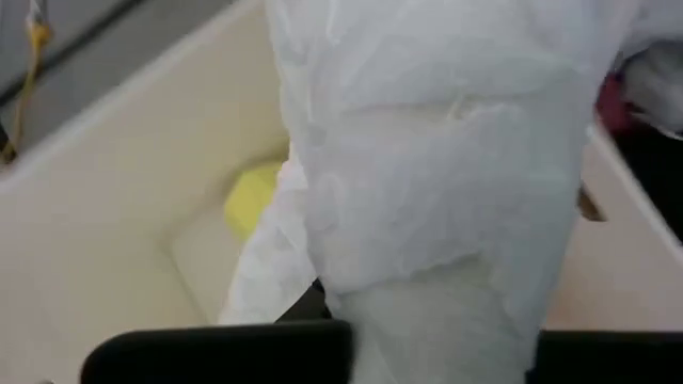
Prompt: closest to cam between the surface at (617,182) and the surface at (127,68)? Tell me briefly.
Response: The surface at (617,182), it seems.

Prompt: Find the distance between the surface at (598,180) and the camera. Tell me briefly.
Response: Maybe 0.185 m.

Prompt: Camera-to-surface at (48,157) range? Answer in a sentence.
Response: I'd say 0.215 m.

